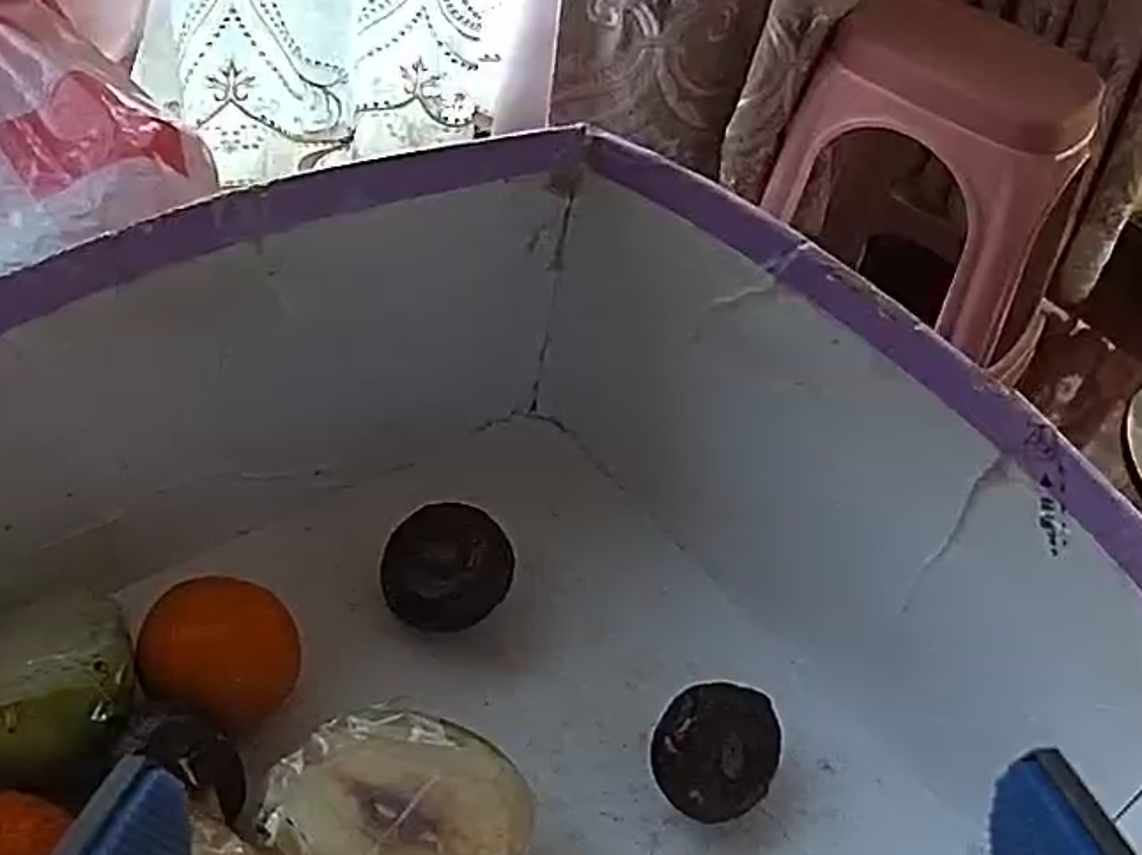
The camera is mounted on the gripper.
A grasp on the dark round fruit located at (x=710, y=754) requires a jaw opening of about 35 millimeters.
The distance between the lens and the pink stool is 965 millimeters.
